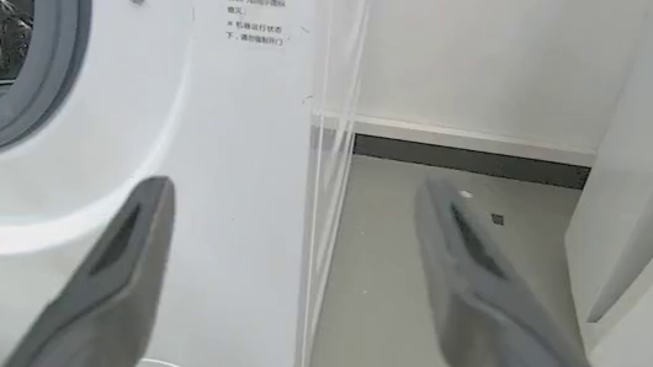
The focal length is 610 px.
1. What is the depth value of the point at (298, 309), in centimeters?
44.1 cm
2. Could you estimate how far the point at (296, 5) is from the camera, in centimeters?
29.2 cm
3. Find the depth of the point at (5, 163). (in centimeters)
42.6 cm
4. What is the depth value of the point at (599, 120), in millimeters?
870 mm
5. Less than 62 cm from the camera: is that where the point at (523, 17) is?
No
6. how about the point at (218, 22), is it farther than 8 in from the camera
Yes
